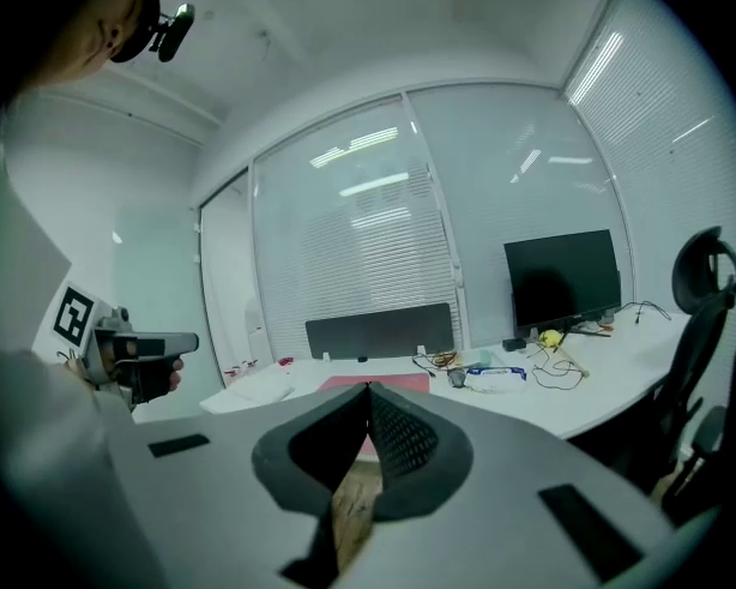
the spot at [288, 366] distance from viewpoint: 978 millimeters
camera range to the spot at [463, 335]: 795 millimeters
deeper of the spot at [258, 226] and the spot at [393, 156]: the spot at [258, 226]
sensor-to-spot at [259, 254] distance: 1135 millimeters
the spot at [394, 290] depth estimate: 893 millimeters
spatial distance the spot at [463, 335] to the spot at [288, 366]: 972 millimeters
